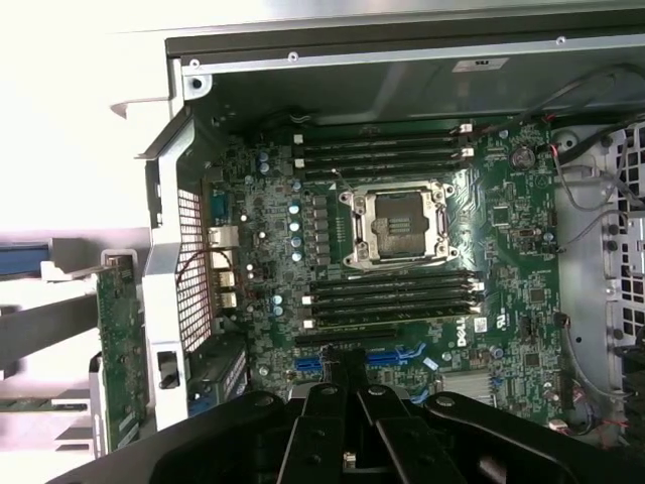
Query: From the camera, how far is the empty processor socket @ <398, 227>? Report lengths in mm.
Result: 348
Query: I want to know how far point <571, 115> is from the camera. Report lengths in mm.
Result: 351
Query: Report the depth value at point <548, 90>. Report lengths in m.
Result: 0.288
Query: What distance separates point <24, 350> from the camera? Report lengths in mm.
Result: 260
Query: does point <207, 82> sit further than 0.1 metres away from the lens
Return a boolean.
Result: True
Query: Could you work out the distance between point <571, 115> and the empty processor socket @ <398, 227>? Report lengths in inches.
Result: 7.3
